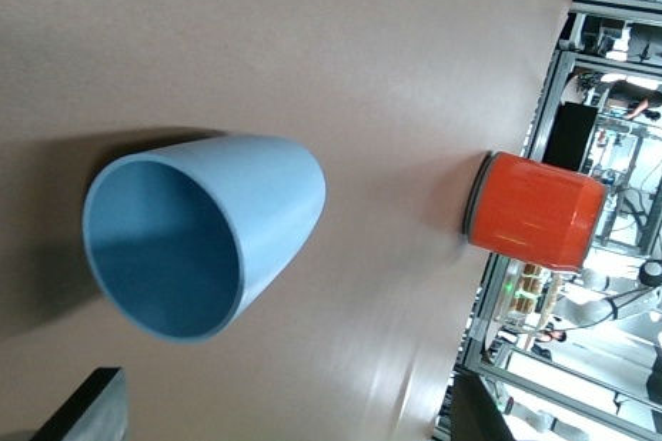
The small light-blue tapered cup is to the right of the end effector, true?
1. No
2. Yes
1
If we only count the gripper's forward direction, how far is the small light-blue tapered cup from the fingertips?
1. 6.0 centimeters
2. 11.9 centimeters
2
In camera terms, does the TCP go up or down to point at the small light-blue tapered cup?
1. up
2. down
1
